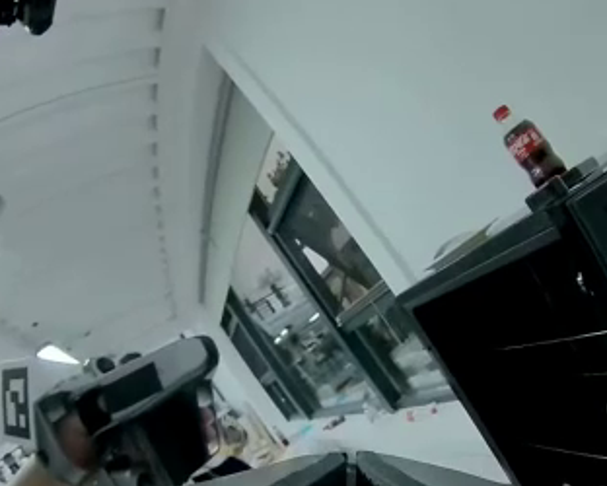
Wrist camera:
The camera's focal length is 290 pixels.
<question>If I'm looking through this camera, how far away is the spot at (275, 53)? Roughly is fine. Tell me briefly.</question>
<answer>Around 1.1m.</answer>
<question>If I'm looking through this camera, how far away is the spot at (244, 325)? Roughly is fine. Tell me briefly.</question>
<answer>Maybe 3.1m.</answer>
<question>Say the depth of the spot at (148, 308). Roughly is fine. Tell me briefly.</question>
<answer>About 3.8m.</answer>
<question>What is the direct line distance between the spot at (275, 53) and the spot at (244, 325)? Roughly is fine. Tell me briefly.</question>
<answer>About 2.6m.</answer>
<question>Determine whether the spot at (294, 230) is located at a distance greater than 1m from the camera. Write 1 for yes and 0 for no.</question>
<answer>1</answer>
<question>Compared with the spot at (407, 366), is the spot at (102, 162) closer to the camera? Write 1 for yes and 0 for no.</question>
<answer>0</answer>
